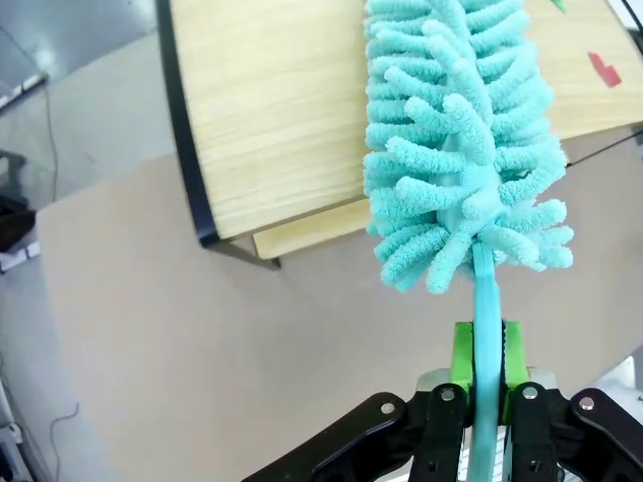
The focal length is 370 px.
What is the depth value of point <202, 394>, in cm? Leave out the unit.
46
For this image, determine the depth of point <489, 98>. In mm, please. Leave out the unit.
121
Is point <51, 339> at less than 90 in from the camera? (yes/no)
yes
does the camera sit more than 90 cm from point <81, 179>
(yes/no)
yes
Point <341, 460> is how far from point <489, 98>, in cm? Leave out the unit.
13
